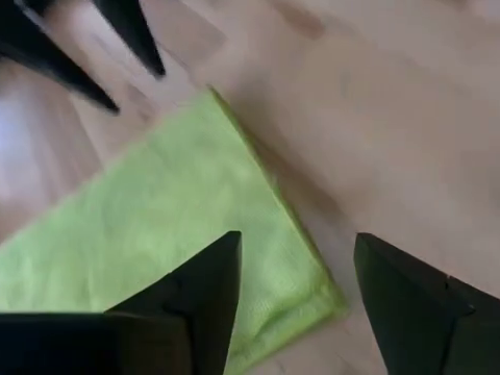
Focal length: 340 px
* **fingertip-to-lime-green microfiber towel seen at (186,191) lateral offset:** left by 6.1 centimeters
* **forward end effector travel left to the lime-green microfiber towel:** 8.5 centimeters
